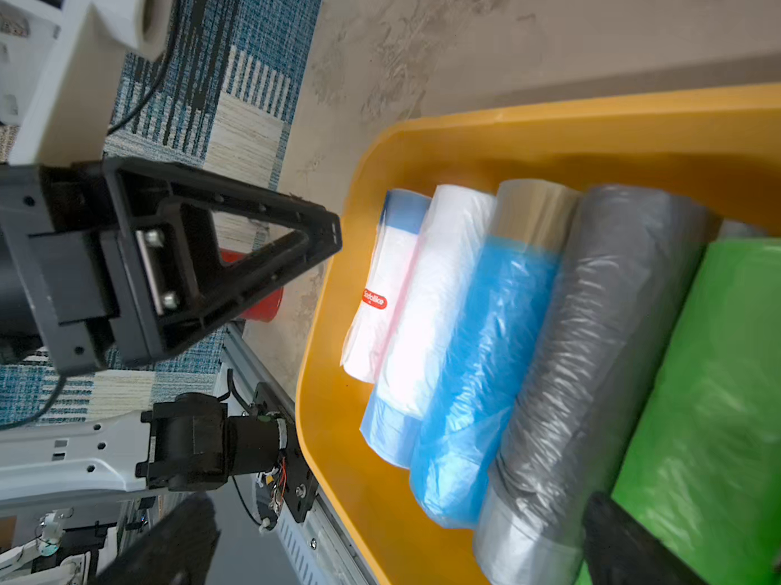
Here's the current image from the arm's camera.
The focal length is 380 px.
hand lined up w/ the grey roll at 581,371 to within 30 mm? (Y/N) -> N.
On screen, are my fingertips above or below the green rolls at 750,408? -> Below.
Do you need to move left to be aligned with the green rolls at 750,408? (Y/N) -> N.
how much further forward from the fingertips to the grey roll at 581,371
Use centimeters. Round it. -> 5
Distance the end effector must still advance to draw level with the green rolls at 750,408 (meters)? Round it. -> 0.02
